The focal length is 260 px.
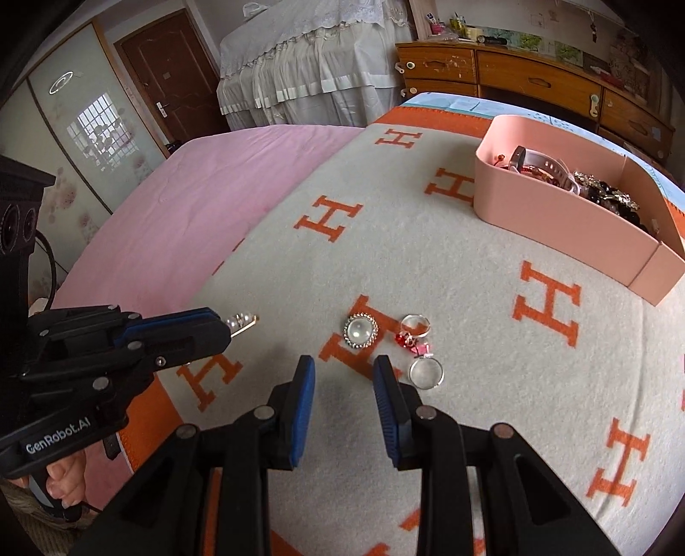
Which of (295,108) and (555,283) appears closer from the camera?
(555,283)

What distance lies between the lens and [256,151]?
0.681 meters

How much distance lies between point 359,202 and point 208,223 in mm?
453

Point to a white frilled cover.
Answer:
(308,64)

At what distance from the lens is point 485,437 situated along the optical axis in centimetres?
6.7

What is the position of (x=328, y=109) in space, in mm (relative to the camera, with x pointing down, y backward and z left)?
(-957, -1103, 80)

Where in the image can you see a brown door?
(171, 73)

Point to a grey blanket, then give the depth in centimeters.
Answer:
(450, 274), 14.8 centimeters

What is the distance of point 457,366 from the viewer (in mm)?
118

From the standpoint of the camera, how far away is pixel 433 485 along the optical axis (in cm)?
4.9

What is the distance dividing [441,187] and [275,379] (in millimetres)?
188

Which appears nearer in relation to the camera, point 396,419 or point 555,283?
point 396,419

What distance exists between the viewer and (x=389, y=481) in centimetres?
9.7

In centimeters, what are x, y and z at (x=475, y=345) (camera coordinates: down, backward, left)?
(2.6, -12.1, -6.8)

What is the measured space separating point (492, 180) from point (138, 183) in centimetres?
254.6

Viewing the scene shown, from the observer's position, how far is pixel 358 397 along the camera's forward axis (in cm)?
12.4

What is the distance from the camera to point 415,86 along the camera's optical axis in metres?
0.836

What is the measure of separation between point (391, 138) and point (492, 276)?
21.2cm

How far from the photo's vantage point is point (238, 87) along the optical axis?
1.305 metres

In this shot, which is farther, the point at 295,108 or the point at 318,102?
the point at 295,108
